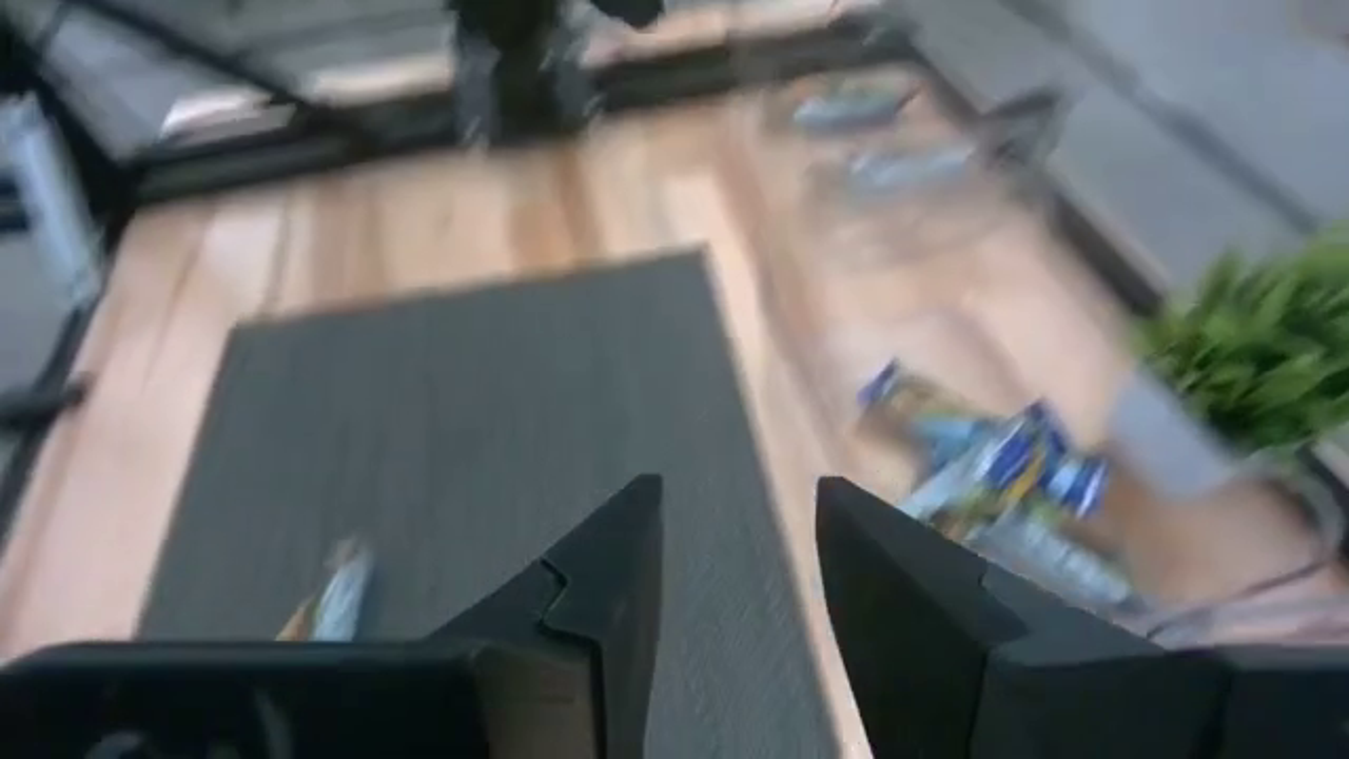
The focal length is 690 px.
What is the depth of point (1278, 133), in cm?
190.0
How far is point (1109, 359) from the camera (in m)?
0.44
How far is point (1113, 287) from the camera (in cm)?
47.2
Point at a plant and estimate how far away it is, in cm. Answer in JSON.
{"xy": [1248, 351], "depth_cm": 29.6}
